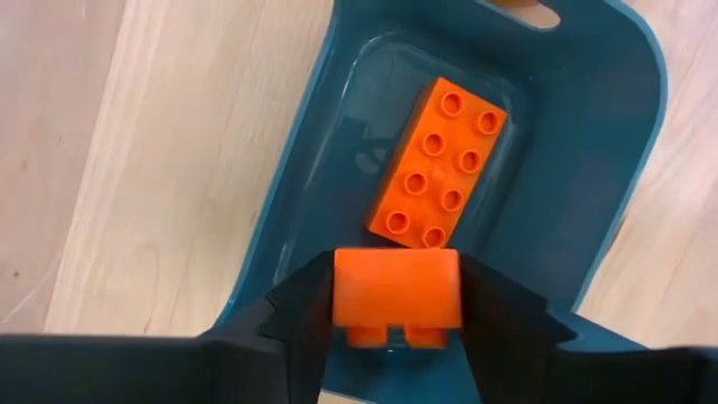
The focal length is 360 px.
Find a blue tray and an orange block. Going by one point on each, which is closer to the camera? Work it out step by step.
Blue tray: pixel (628, 168), depth ≈ 11.2 cm
Orange block: pixel (398, 294), depth ≈ 9.0 cm
Depths: 9.0 < 11.2
Answer: orange block
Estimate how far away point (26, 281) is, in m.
0.17
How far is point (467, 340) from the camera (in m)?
0.09
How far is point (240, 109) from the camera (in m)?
0.18
